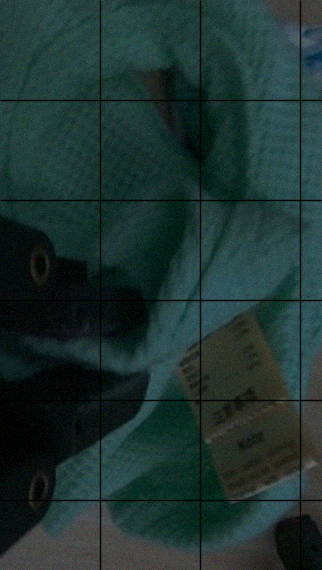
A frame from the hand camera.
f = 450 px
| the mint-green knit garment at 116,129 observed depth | 11.0 centimeters |
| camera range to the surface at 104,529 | 14.8 centimeters |
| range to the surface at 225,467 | 9.6 centimeters |
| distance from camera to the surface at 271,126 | 10.3 centimeters |
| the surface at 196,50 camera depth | 10.3 centimeters |
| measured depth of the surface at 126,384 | 9.3 centimeters |
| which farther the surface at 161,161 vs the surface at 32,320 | the surface at 161,161 |
